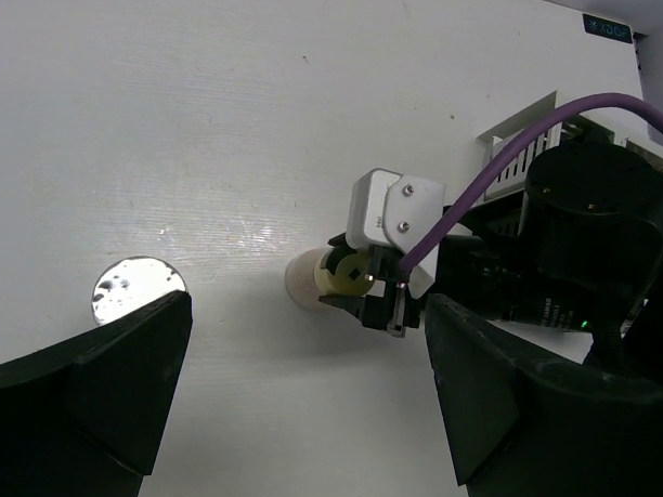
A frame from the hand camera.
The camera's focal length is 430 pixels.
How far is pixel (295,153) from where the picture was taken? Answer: 0.479 metres
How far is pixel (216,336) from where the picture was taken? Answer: 0.418 metres
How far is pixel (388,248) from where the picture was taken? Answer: 0.227 metres
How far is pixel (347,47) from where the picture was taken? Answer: 0.526 metres
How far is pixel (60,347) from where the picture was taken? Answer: 0.092 metres
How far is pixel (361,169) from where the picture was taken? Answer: 0.506 metres
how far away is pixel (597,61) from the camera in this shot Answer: 0.691 metres
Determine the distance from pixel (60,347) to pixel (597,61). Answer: 0.837 metres
